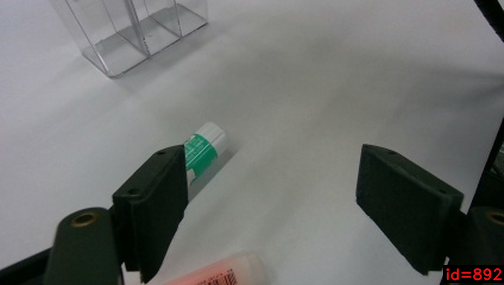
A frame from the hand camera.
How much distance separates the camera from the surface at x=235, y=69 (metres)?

0.256 m

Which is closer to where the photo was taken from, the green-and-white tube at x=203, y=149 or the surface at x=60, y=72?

The green-and-white tube at x=203, y=149

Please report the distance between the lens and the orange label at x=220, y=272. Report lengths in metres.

0.147 m

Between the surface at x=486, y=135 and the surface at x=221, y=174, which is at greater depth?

The surface at x=486, y=135

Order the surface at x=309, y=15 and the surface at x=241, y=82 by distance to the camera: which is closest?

The surface at x=241, y=82

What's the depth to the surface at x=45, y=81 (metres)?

0.235 m

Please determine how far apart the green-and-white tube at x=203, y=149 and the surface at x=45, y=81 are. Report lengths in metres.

0.177 m

